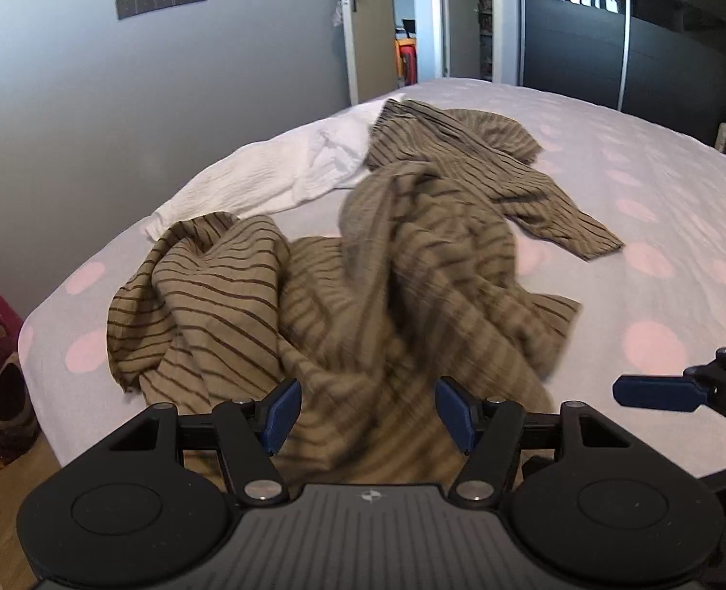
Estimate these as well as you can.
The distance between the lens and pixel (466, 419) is 3.8 in.
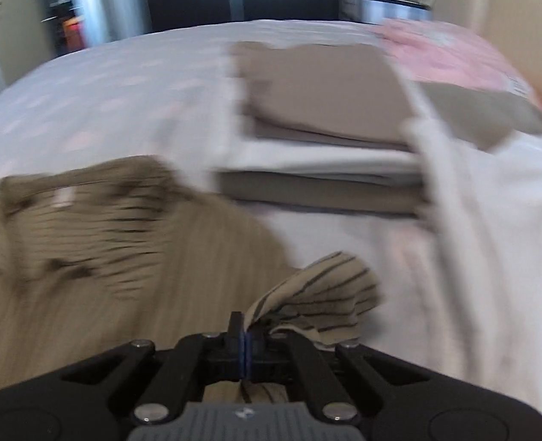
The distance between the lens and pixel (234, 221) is 11.6 in.
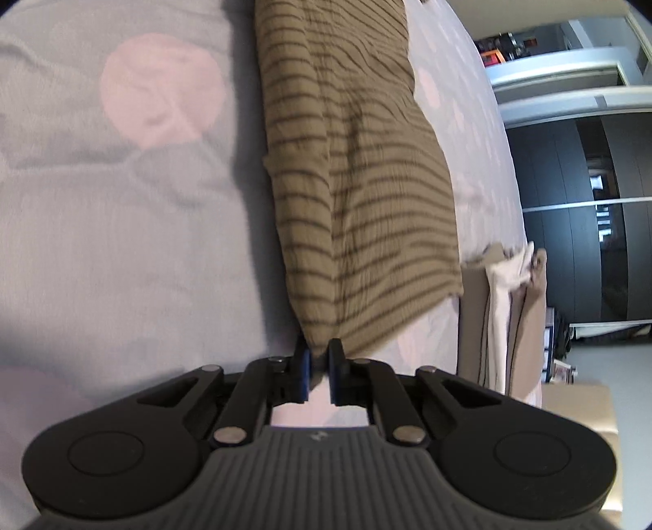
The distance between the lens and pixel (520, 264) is 15.6 in.
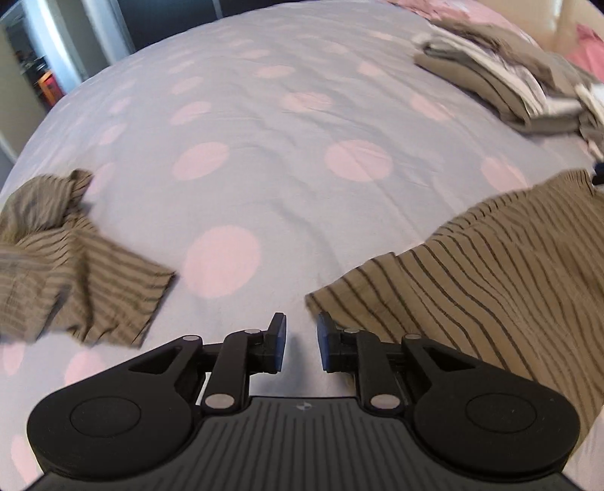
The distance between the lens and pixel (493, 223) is 8.0 in.
